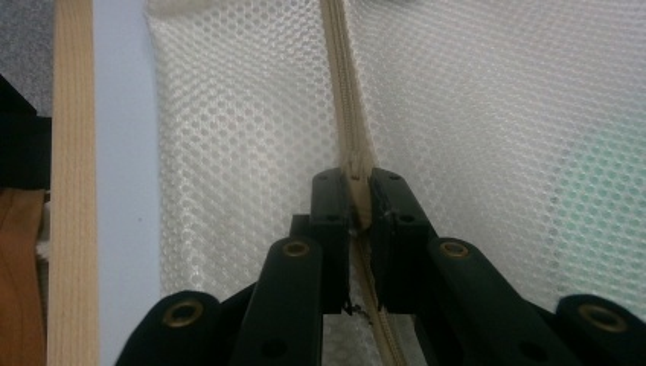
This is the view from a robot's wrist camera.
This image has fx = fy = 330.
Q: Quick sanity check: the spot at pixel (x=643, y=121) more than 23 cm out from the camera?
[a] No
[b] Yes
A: a
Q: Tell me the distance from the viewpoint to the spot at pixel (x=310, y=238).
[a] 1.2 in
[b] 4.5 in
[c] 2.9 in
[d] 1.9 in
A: c
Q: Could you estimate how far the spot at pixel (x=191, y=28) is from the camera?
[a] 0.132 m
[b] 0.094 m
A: a
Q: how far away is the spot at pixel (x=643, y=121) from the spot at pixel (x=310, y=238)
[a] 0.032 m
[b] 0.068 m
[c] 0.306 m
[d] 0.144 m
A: d
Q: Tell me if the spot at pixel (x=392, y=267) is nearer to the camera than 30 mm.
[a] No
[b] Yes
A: a
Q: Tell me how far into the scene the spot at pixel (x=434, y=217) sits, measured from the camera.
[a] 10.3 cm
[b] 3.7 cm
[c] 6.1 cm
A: a
